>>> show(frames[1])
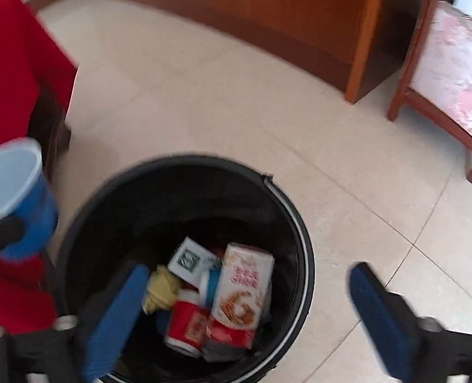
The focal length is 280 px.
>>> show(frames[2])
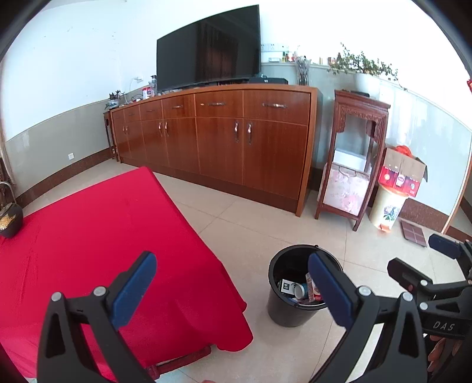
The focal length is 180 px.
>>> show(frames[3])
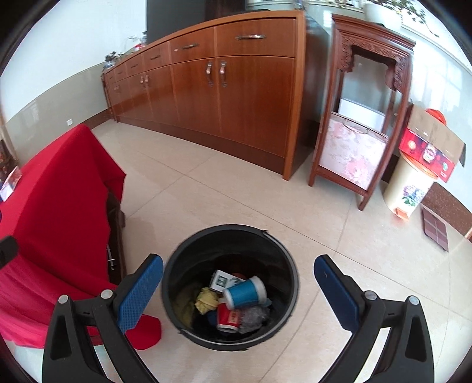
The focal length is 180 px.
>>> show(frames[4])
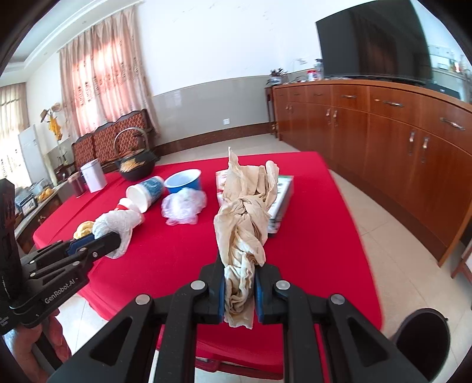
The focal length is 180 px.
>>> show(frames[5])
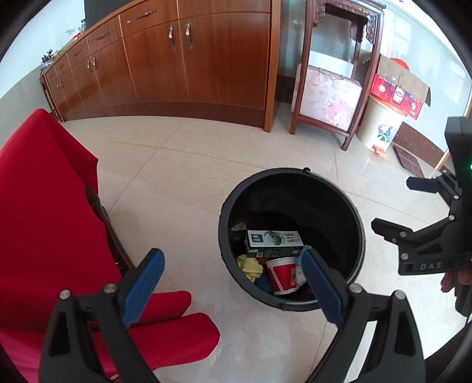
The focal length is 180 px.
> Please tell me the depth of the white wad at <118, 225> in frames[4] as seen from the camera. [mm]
About 156 millimeters.
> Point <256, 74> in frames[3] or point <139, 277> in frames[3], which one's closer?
Point <139, 277> in frames[3].
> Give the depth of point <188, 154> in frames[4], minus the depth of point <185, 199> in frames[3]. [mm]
1703 millimeters.
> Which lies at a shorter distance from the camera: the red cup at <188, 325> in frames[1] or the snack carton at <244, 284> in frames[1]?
The snack carton.
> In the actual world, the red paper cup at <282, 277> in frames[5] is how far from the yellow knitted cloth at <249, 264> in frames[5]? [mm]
About 79 millimeters.
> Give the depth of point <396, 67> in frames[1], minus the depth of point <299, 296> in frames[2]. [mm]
236 millimeters.
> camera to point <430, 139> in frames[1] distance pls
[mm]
About 618 millimeters.
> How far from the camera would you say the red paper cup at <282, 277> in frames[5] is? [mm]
About 358 millimeters.
